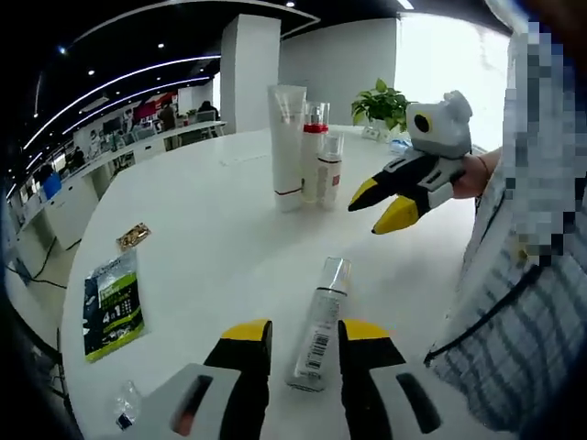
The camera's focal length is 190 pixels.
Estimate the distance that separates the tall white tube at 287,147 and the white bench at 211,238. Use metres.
0.159 m
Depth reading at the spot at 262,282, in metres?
0.191 m
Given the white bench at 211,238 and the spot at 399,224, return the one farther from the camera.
The white bench at 211,238
